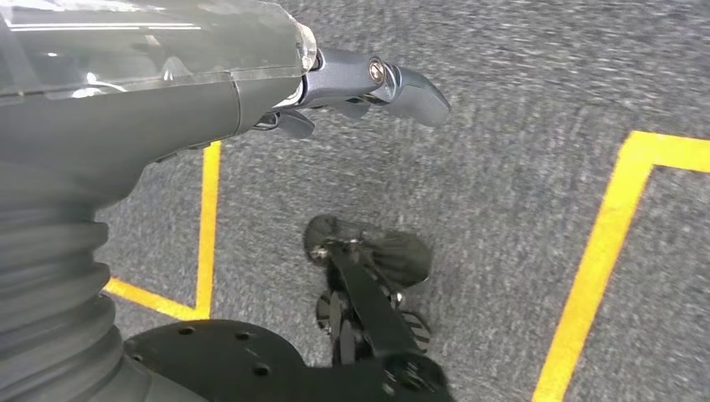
How far away from the viewer does the spot at (621, 79) sit? Report lengths in centimetres. Tell me briefly. Roughly 39.2 cm from the viewpoint.
How far away from the viewer does the spot at (648, 237) sit? Report lengths in centimetres. Tell me briefly. Roughly 40.6 cm from the viewpoint.
How far away from the viewer does the spot at (244, 276) sit? Report lengths in centimetres. Tell me briefly. Roughly 61.5 cm from the viewpoint.
How far away from the viewer does the spot at (602, 229) sit? Report lengths in centimetres. Tell me briefly. Roughly 42.1 cm from the viewpoint.
How far away from the viewer does the spot at (402, 136) sit? Report lengths in centimetres. Tell me briefly. Roughly 48.5 cm from the viewpoint.
How far away from the viewer does the spot at (673, 81) sit? Report lengths in centimetres. Tell me briefly. Roughly 37.7 cm from the viewpoint.
the depth at the spot at (634, 378)? Report lengths in centimetres. Tell me briefly. Roughly 43.5 cm.
Estimate the real-world distance between the spot at (621, 79) and the spot at (648, 237). Report lengths in centimetres. Tell me briefly. Estimated: 18.0 cm.
